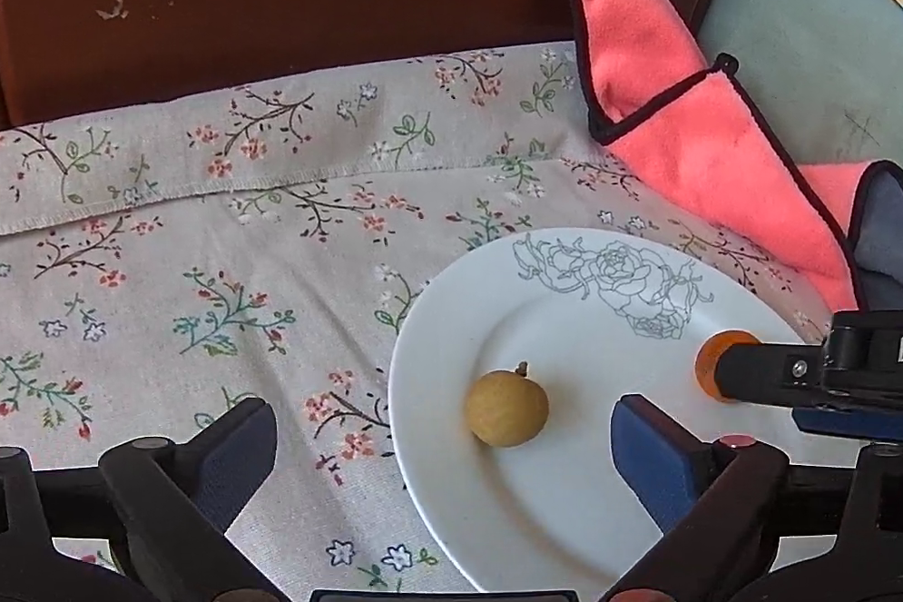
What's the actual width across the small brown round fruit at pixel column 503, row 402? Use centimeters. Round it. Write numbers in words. Three centimetres.
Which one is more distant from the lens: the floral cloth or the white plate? The white plate.
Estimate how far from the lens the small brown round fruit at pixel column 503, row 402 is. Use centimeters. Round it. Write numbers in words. Twenty-two centimetres.
